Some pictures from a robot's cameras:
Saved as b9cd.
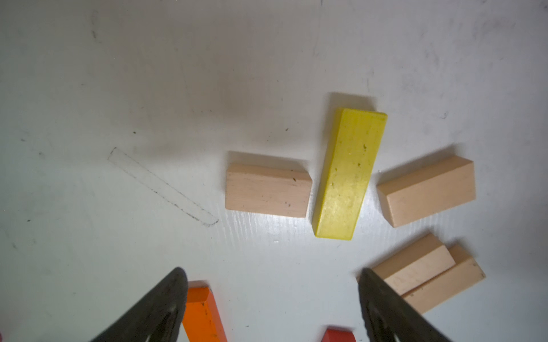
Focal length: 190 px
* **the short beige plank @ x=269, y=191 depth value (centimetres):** 13.2
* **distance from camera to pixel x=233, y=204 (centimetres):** 13.5
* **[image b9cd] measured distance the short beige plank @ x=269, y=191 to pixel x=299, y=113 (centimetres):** 5.4
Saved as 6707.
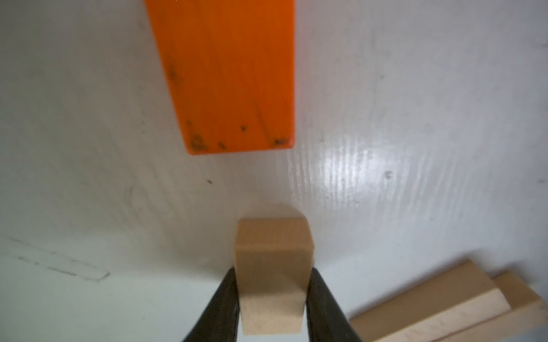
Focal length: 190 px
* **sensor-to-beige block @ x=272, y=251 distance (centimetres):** 7.0
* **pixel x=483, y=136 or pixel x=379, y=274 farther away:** pixel x=379, y=274
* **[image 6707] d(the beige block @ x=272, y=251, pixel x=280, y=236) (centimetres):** 0.6
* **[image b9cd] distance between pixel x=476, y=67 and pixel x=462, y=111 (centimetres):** 2.4
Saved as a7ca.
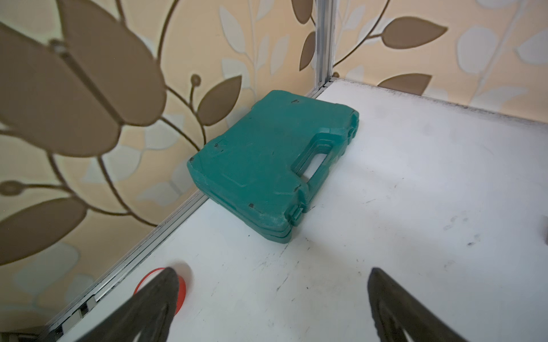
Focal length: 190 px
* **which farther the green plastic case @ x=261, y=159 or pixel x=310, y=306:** green plastic case @ x=261, y=159
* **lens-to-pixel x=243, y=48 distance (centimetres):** 32.6
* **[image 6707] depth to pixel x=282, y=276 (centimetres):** 7.5
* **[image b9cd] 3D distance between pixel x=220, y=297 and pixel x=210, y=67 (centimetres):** 18.6
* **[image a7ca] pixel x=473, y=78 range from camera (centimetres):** 35.5
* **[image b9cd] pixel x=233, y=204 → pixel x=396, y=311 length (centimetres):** 10.1
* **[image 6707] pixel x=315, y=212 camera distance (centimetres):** 7.7
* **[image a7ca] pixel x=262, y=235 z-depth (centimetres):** 24.8
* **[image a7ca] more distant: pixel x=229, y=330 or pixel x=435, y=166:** pixel x=435, y=166
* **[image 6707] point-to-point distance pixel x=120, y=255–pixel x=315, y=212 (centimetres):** 8.8
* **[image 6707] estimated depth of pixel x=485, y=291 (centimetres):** 8.6
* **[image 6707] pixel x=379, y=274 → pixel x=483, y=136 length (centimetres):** 7.2
